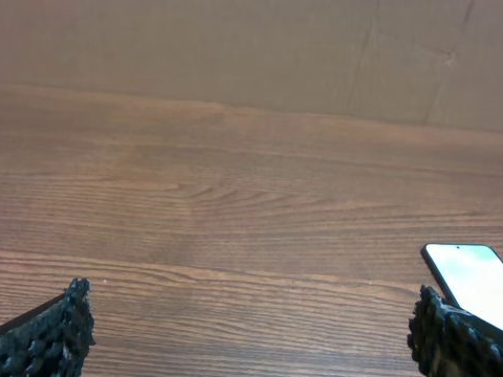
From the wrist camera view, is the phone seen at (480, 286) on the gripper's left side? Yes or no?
no
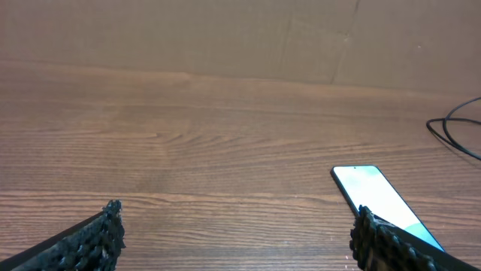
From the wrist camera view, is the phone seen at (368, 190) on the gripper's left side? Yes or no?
no
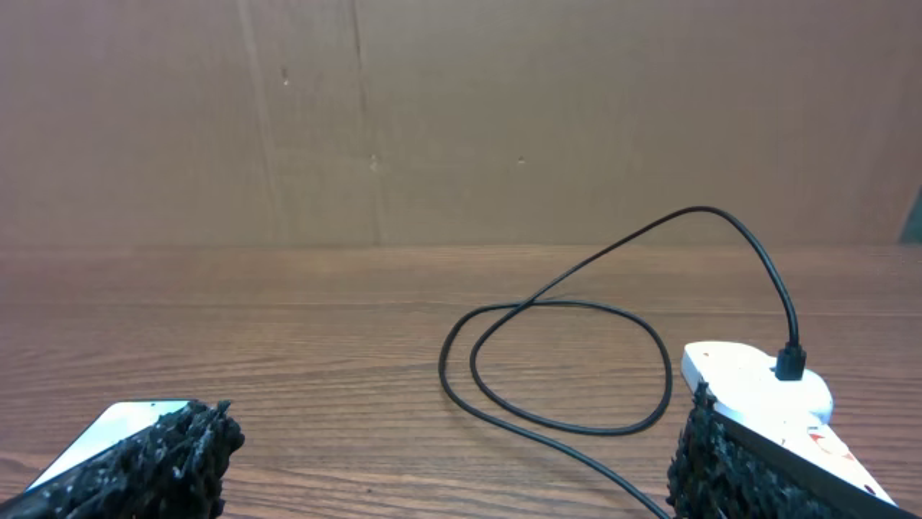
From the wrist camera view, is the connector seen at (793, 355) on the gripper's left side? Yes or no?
no
